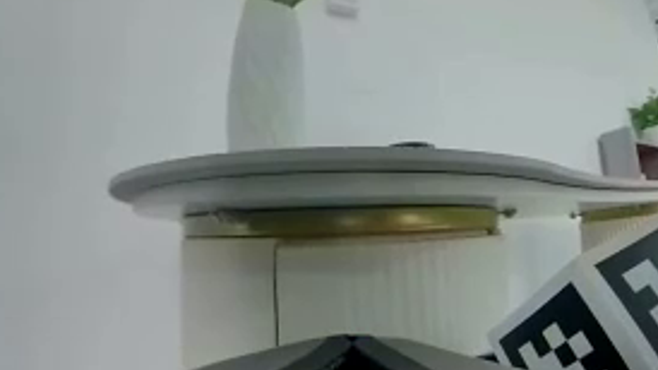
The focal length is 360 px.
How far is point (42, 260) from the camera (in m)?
0.622
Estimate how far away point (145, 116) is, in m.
0.759
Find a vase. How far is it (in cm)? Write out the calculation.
Location: (267, 49)
Opposite edges: (231, 73), (301, 73)
Apparent size = 301 − 231 = 70 px
Actual size ≈ 6.6 cm
Depth = focal length × actual size ÷ apparent size = 360 × 6.6 ÷ 70 = 33.9 cm
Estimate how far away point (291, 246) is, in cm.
28.1
